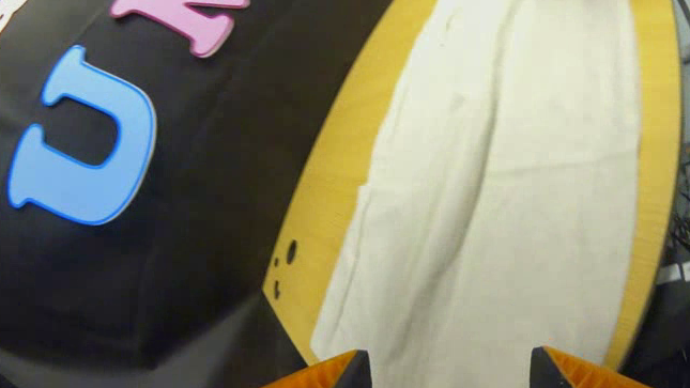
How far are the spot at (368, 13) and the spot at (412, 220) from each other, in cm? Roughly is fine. Just about 76 centimetres.
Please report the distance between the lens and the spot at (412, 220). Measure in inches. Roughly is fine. 15 inches or so.
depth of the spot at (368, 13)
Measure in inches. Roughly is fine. 33 inches.
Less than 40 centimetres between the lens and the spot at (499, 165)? Yes.
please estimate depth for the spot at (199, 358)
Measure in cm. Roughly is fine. Close to 68 centimetres.
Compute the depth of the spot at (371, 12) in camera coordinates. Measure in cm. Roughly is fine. Close to 84 centimetres.
